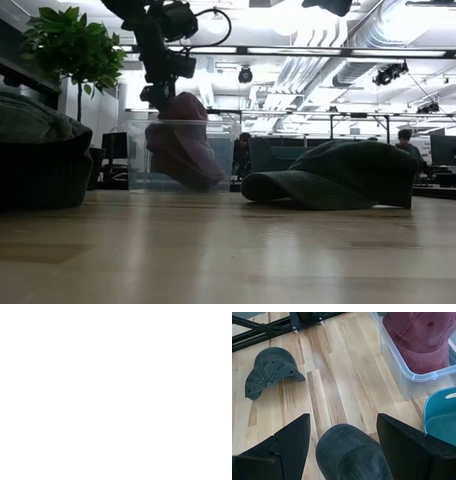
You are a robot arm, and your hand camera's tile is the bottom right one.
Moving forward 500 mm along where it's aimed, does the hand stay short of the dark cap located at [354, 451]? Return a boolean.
False
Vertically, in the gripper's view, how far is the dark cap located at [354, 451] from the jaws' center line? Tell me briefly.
Around 194 mm down, I think.
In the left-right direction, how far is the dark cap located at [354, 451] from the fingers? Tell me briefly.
My estimate is 42 mm to the right.
